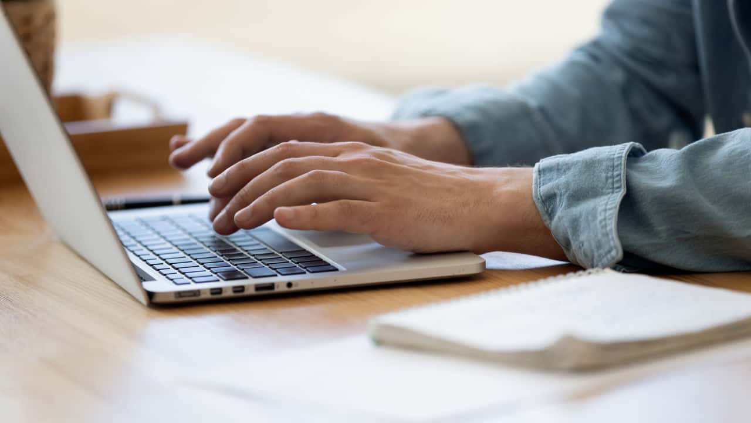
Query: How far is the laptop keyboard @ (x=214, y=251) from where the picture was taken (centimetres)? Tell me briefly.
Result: The laptop keyboard @ (x=214, y=251) is at a depth of 91.6 cm.
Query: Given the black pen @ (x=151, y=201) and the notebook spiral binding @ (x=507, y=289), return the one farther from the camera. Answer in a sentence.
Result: Comparing how far the black pen @ (x=151, y=201) and the notebook spiral binding @ (x=507, y=289) are from the camera, the farther is the black pen.
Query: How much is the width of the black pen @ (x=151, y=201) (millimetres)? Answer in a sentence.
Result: From the image, the width of the black pen @ (x=151, y=201) is estimated at 8 mm.
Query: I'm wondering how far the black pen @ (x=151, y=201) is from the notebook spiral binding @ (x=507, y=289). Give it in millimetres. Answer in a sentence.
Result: The Euclidean distance from the notebook spiral binding @ (x=507, y=289) to the black pen @ (x=151, y=201) measures 403 mm.
